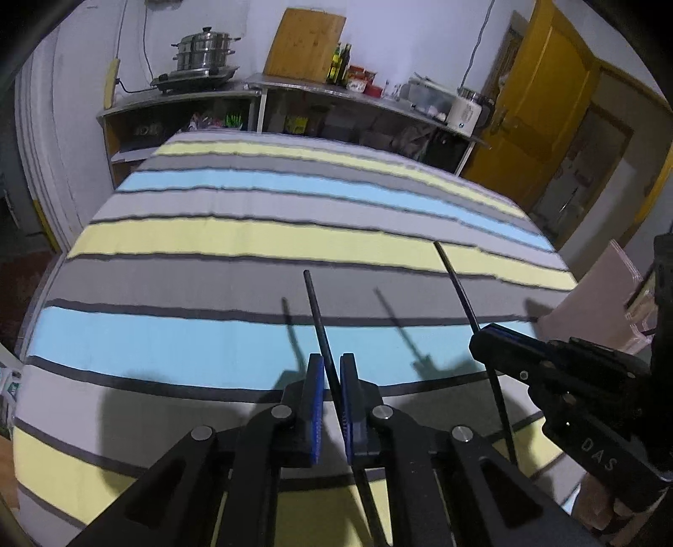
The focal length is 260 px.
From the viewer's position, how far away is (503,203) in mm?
465

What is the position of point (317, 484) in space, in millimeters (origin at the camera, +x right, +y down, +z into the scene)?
(-8, 101, 110)

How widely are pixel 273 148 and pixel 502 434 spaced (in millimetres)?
432

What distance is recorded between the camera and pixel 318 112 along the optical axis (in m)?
1.106

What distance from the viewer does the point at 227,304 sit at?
0.162m

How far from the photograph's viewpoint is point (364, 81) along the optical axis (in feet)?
3.268

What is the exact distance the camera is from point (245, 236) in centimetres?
20.4

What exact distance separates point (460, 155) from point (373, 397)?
1.461 m

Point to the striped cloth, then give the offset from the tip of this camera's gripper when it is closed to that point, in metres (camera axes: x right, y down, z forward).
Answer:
(252, 235), offset (-0.068, -0.084, 0.076)

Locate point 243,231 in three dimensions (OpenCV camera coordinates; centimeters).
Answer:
(-7.6, -5.3, 20.7)

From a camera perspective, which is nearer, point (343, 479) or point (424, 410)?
point (343, 479)

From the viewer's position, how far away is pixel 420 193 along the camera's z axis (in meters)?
0.341

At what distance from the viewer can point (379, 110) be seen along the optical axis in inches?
44.97

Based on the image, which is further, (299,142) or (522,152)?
(522,152)

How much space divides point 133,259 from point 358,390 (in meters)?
0.194

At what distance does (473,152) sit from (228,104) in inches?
49.84

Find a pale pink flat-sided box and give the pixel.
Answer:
(597,303)

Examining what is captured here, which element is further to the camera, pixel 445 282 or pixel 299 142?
pixel 299 142

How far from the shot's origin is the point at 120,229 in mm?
175
